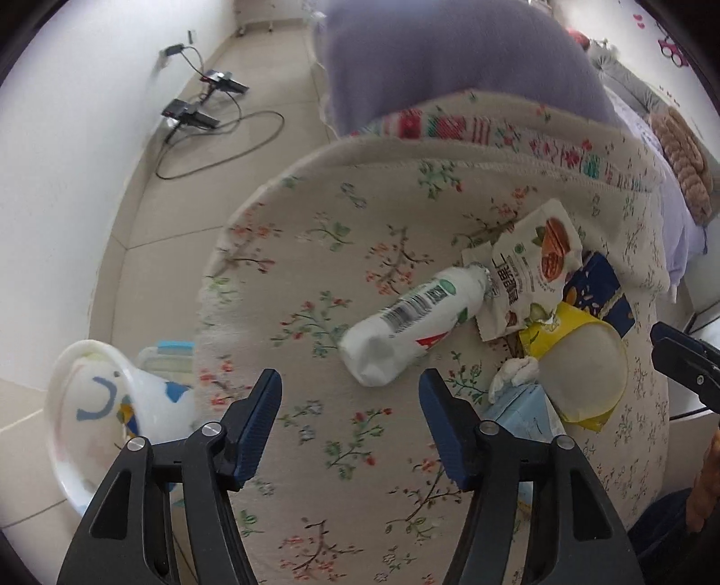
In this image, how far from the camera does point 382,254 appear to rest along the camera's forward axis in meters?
0.209

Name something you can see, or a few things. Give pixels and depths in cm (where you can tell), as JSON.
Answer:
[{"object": "floral cloth", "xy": [360, 225], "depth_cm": 20.6}, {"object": "white bottle", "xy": [414, 324], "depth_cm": 15.7}, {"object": "dark blue box", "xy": [599, 293]}, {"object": "white bin", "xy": [95, 414]}, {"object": "light blue carton", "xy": [522, 414], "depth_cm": 13.7}, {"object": "crumpled tissue", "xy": [513, 376], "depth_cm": 16.5}]

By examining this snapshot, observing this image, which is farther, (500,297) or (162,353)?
(162,353)

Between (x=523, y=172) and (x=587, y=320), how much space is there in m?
0.111

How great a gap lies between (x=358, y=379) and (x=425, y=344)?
0.045 meters

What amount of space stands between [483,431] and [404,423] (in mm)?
105

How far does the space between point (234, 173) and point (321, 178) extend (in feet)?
2.089

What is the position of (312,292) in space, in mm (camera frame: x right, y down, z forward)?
(-29, -7, 194)

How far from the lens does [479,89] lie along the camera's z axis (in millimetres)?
128

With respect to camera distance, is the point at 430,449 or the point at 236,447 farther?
the point at 430,449

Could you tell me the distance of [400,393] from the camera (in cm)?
17.5

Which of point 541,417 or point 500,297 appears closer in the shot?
point 541,417

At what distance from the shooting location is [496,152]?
0.481 feet

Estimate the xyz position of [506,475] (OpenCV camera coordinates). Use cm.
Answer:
(3.9, 4.4, 5.2)

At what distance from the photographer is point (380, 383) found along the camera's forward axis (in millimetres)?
158

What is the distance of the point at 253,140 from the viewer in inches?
28.61

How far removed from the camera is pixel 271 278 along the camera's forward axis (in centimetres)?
19.4

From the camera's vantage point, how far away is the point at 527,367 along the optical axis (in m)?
0.162
